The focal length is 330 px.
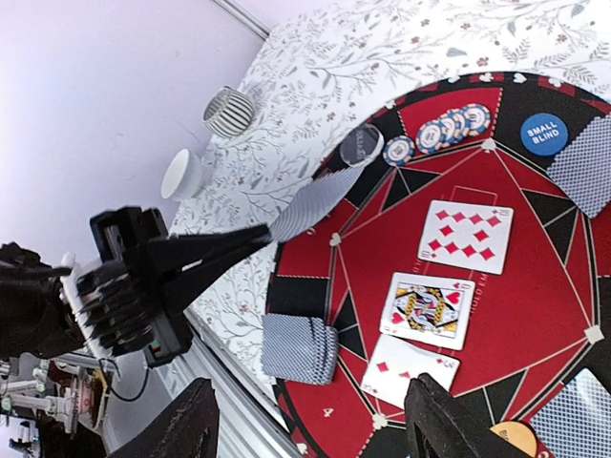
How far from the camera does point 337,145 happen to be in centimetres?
43.5

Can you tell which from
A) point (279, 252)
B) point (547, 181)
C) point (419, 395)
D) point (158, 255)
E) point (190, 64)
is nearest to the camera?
point (419, 395)

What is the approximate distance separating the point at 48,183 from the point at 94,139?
150mm

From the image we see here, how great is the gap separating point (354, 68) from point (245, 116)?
0.809 feet

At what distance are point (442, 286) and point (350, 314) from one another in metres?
0.10

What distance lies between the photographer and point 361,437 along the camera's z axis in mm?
270

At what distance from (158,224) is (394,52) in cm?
40.5

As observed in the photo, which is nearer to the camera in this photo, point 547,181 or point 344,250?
point 547,181

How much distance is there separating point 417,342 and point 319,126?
0.34 metres

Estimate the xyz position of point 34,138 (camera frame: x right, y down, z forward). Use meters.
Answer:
(-0.605, -0.196, 0.528)

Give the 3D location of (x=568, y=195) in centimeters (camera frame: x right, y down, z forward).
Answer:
(22.1, -2.7, 21.3)

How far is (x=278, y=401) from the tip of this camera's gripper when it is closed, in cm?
30.5

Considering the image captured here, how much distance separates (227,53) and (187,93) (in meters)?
0.16

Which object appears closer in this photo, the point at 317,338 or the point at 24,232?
the point at 317,338

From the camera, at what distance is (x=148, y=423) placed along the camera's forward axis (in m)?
0.55

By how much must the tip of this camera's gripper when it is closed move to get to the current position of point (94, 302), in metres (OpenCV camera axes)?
(-0.079, -0.025, 0.006)

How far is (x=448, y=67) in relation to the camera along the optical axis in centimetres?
35.0

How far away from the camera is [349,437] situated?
278 millimetres

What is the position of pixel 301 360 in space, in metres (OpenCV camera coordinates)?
(-0.006, 0.143, 0.331)

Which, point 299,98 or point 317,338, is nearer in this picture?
point 317,338

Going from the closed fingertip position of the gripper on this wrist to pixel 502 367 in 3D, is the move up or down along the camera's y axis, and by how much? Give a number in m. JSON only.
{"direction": "down", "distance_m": 0.062}

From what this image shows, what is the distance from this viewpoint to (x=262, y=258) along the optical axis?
46.5cm

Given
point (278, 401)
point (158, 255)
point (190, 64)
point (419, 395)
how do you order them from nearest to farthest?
1. point (419, 395)
2. point (158, 255)
3. point (278, 401)
4. point (190, 64)

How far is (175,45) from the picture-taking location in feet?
2.24

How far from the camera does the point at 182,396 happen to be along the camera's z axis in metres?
0.08

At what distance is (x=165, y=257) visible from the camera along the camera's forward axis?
0.17 meters

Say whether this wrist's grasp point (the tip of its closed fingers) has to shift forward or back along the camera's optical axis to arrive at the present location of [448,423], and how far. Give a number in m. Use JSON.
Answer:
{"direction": "back", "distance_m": 0.030}
